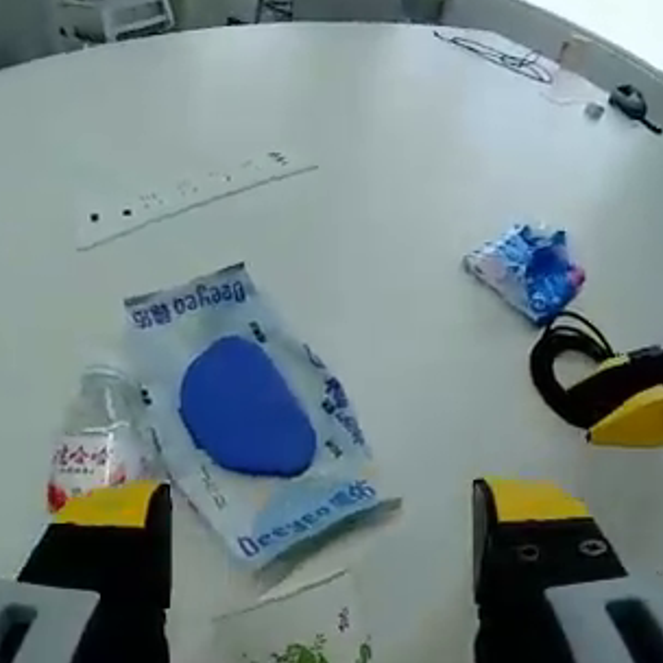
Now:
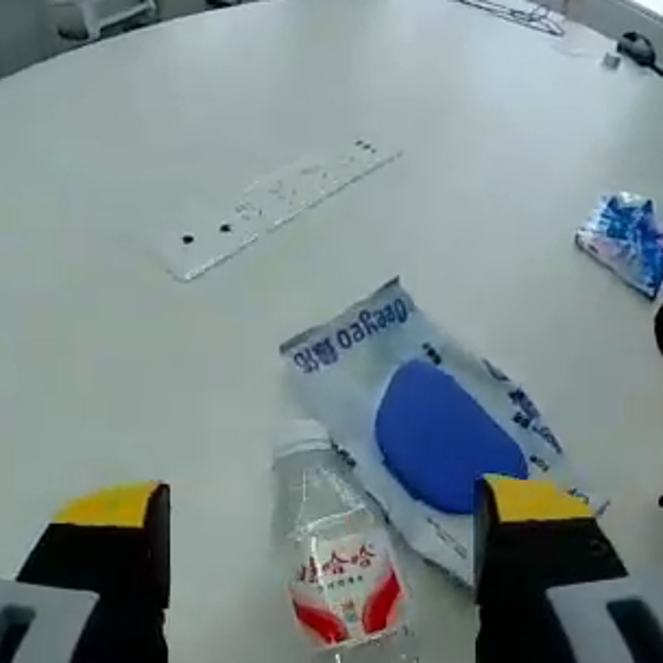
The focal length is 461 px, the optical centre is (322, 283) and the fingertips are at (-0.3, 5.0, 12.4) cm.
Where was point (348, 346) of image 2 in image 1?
[182, 313]
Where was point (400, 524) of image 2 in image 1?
[170, 460]
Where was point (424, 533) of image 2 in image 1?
[192, 475]
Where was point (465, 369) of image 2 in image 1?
[287, 352]
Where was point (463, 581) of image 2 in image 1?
[215, 528]
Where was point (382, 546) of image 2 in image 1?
[123, 456]
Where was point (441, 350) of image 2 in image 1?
[268, 331]
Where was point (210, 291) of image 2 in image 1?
[96, 259]
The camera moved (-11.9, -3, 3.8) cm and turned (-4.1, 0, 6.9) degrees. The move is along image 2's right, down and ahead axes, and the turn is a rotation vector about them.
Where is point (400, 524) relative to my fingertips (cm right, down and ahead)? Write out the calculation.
Match in image 1: (170, 460)
Lens distortion: too large to triangulate
Estimated depth ≈ 21.8 cm
Right of the camera ≈ 4.1 cm
Down from the camera ≈ 12.8 cm
Offset = (right, down, depth) − fingertips = (4.1, 12.8, 21.8) − (-0.3, 5.0, 12.4) = (4.4, 7.8, 9.4) cm
If I closed now, would that point be between the fingertips? no
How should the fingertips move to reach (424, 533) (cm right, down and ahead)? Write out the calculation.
Match in image 1: (192, 475)
Lens distortion: too large to triangulate
Estimated depth ≈ 21.7 cm
Right of the camera ≈ 5.4 cm
Down from the camera ≈ 13.4 cm
Offset = (right, down, depth) − fingertips = (5.4, 13.4, 21.7) − (-0.3, 5.0, 12.4) = (5.7, 8.4, 9.3) cm
If I closed now, would that point be between the fingertips? no
